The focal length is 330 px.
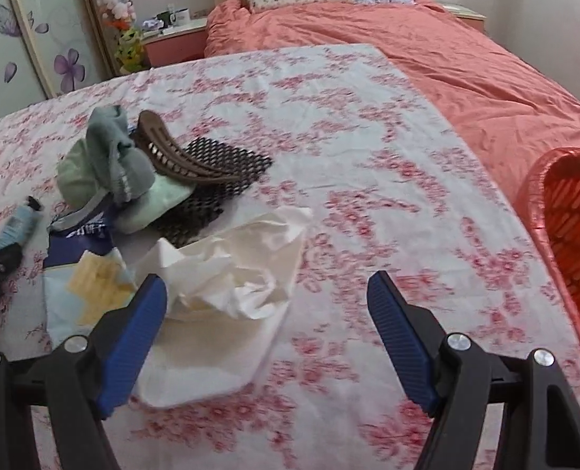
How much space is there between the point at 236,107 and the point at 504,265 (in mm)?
268

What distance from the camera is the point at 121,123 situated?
209mm

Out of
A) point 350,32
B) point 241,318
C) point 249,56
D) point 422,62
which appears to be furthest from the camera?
point 350,32

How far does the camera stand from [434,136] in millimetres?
249

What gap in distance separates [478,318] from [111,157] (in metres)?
0.23

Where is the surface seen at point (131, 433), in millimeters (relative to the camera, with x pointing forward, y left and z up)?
(119, 72, -97)

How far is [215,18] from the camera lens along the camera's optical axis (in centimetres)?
147.5

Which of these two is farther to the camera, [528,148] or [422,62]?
[422,62]

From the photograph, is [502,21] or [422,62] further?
[502,21]

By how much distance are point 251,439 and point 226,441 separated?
11 millimetres

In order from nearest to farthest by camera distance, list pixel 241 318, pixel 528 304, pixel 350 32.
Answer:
pixel 241 318
pixel 528 304
pixel 350 32

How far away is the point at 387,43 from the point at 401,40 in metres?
0.10

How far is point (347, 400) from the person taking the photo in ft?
0.43

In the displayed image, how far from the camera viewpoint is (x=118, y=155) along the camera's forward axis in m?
0.17

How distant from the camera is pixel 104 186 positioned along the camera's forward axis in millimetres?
188

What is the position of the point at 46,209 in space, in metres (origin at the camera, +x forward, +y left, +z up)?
(0.220, 0.207, 0.016)

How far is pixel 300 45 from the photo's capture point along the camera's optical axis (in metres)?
1.12

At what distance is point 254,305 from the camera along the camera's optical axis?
0.431 feet

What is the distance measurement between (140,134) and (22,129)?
0.32 m

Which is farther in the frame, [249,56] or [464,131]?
[464,131]

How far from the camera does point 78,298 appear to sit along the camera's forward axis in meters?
0.14

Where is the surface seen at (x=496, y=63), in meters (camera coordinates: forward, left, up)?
(1.001, -0.880, 0.674)

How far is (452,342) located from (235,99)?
0.30m
